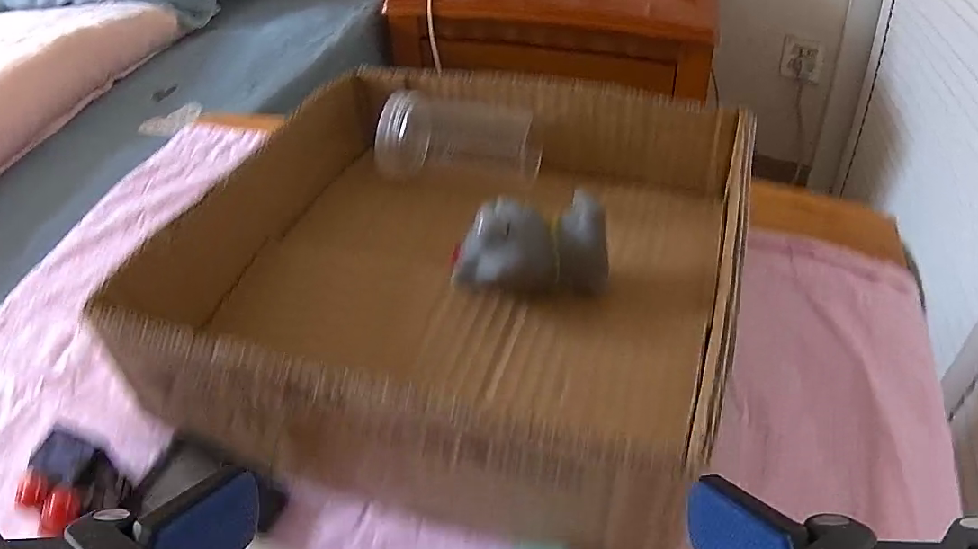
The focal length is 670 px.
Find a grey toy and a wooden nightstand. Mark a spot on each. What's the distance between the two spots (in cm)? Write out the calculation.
Grey toy: pixel (509, 251), depth ≈ 29.4 cm
Wooden nightstand: pixel (540, 19), depth ≈ 84.5 cm
Gap in the image plane ≈ 38.9 cm
Depth gap = 84.5 - 29.4 = 55.1 cm
Distance = √(gap in the image plane² + depth gap²) = √(38.9² + 55.1²) = 67.4 cm
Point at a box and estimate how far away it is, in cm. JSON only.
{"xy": [295, 323], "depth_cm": 32.5}
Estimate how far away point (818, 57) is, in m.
1.108
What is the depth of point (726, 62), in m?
1.184
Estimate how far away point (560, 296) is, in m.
0.323
